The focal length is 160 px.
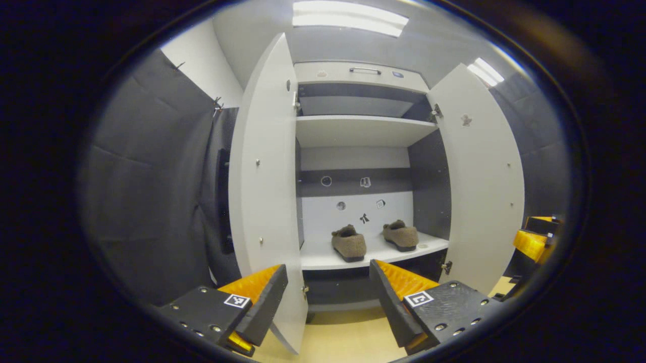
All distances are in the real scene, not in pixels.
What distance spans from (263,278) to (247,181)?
106 millimetres

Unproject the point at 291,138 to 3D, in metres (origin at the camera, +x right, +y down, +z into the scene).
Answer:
(-0.075, -0.124, 0.375)

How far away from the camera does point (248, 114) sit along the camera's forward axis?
14.3cm

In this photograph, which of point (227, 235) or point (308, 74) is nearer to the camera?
point (227, 235)

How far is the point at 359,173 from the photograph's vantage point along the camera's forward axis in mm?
693

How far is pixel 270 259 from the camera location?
0.184 m

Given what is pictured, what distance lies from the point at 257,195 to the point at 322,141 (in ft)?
1.684

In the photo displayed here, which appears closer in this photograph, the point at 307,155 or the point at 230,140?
the point at 307,155

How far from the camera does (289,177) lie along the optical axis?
342mm

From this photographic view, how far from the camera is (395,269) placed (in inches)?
4.37

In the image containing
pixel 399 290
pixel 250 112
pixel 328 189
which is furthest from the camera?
pixel 328 189

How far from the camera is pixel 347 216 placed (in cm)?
68.0

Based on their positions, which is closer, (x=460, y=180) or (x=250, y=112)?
(x=250, y=112)

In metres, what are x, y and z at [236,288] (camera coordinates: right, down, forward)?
(-0.064, 0.088, 0.083)

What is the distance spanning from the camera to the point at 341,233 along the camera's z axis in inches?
20.28

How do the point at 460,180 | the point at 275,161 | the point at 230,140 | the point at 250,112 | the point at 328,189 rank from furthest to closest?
the point at 230,140 > the point at 328,189 > the point at 460,180 > the point at 275,161 > the point at 250,112

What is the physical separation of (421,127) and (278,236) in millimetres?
573

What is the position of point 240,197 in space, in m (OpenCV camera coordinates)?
(-0.074, 0.014, 0.133)

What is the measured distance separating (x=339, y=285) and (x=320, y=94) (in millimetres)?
888

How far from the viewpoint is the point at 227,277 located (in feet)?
2.500

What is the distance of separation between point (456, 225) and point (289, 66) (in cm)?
71.2

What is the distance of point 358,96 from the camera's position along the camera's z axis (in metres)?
0.516

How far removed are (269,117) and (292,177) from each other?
19.3 centimetres
